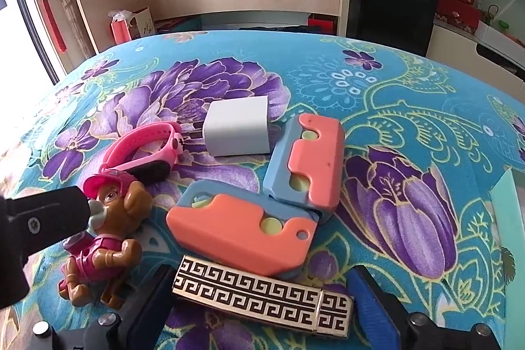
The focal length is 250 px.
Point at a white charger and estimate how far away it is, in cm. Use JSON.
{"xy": [235, 127], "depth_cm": 15.3}
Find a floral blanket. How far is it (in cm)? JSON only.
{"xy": [433, 137], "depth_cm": 16.8}
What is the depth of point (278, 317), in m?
0.096
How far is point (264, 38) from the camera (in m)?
0.280
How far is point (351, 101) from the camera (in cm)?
19.1
